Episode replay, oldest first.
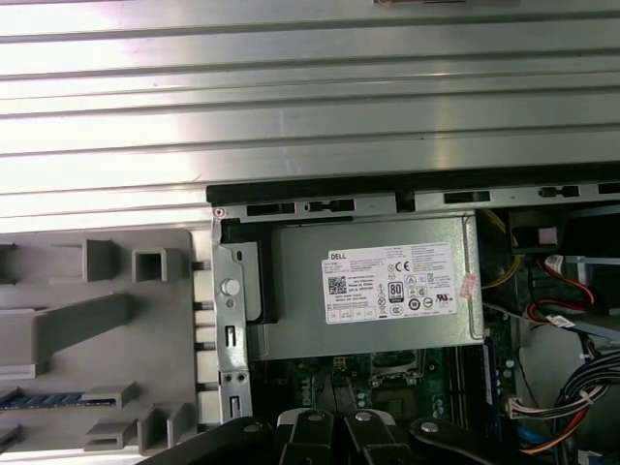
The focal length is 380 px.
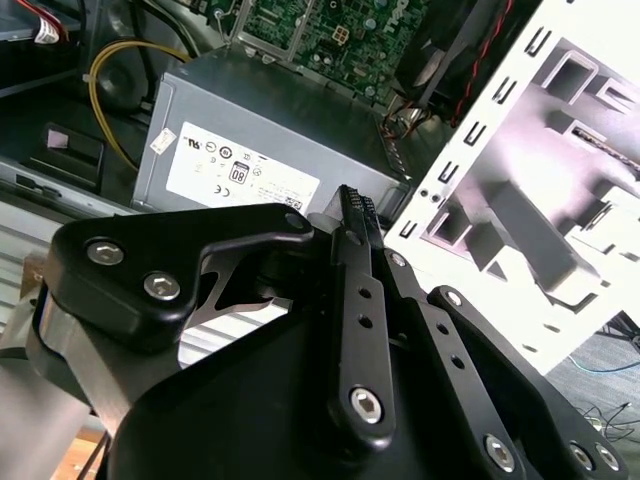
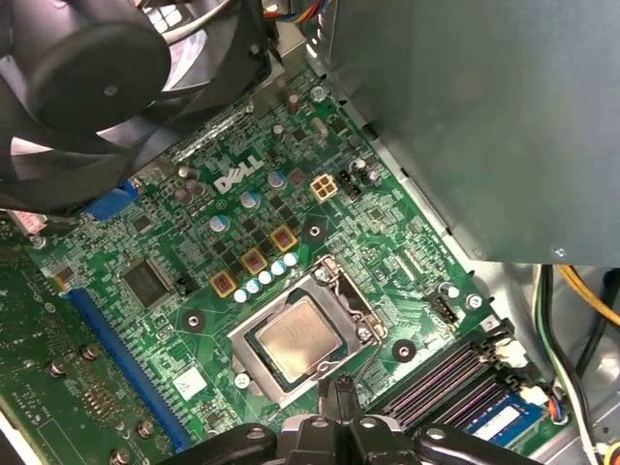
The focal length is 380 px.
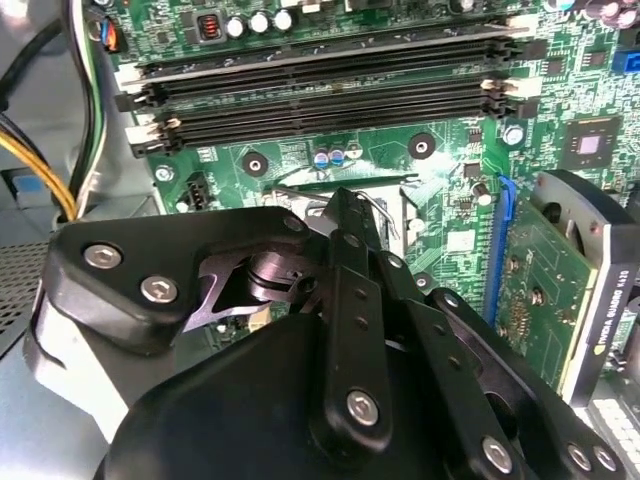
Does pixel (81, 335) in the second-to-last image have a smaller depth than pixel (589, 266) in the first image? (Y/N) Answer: Y
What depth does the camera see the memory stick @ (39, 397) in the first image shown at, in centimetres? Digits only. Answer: 35.9
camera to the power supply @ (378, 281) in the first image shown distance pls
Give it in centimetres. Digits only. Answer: 22.5
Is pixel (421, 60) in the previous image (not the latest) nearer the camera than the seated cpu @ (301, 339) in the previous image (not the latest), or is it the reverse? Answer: pixel (421, 60) in the previous image (not the latest)
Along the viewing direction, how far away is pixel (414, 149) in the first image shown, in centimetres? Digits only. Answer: 38.9
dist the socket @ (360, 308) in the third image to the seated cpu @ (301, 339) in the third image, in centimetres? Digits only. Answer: 3.3
